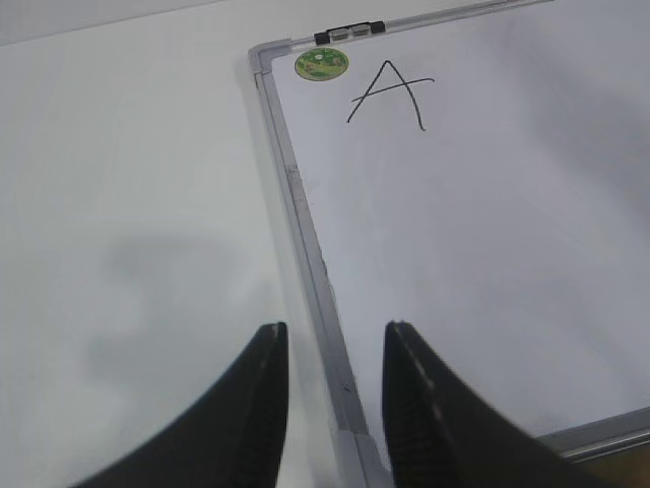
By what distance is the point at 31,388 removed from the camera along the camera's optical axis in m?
0.367

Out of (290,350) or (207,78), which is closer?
(290,350)

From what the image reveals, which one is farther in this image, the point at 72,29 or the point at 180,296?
the point at 72,29

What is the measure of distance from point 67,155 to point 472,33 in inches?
18.59

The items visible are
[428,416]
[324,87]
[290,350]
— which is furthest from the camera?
[324,87]

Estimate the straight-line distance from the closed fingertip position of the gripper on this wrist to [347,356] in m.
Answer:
0.252

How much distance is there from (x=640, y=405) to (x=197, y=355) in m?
0.307

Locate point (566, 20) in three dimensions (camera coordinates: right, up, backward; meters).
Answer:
(0.286, 0.245, -0.598)

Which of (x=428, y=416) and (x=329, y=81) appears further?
(x=329, y=81)

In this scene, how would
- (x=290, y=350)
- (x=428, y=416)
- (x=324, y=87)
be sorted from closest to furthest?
(x=428, y=416), (x=290, y=350), (x=324, y=87)

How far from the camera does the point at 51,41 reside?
0.651 meters

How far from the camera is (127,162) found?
1.658 feet

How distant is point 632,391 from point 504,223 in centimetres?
15.4

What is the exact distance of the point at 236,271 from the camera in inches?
16.44

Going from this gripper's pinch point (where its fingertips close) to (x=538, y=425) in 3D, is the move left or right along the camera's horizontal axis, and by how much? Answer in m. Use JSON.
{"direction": "right", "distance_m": 0.136}

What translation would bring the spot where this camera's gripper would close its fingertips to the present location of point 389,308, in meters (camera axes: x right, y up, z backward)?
(0.047, -0.027, -0.264)

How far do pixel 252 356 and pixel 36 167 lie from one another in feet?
1.652

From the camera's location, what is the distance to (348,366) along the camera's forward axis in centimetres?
36.0

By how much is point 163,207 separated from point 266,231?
10.4 centimetres

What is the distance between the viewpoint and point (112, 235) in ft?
1.476

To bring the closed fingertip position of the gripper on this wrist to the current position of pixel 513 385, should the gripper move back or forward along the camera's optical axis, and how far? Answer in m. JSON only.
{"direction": "forward", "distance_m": 0.224}

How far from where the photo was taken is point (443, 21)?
61.4 cm

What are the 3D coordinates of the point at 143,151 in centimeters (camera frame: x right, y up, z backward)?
(-18.5, 7.7, -51.3)

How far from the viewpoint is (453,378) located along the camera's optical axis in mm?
91

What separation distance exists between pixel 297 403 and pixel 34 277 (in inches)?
9.97

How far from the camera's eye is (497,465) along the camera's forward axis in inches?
2.59

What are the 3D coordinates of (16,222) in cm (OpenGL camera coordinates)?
(-28.5, 0.5, -46.6)
